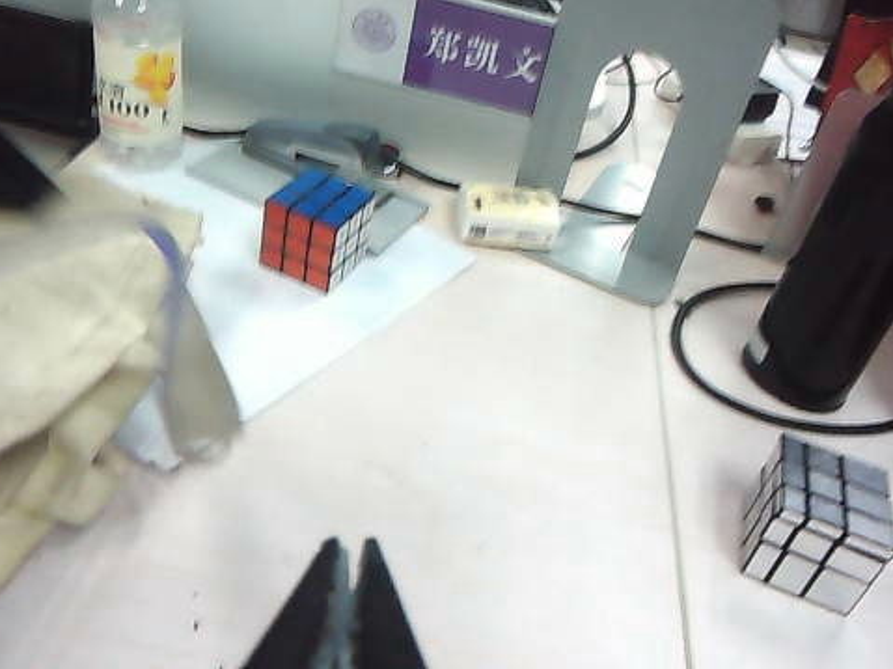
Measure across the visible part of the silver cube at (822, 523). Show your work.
Real size ≈ 8.0 cm
Endpoints: (794, 595), (850, 457)
Apparent size = √((850 − 794)² + (595 − 457)²) = 149 px
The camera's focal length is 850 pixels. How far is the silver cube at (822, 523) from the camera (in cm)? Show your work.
Distance = focal length × real size / apparent size = 850 × 8.0 / 149 = 45.6 cm
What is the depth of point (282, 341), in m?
0.553
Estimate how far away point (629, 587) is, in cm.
44.5
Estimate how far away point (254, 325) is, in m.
0.562
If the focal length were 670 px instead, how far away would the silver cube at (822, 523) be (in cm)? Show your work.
Distance = focal length × real size / apparent size = 670 × 8.0 / 149 = 36.0 cm
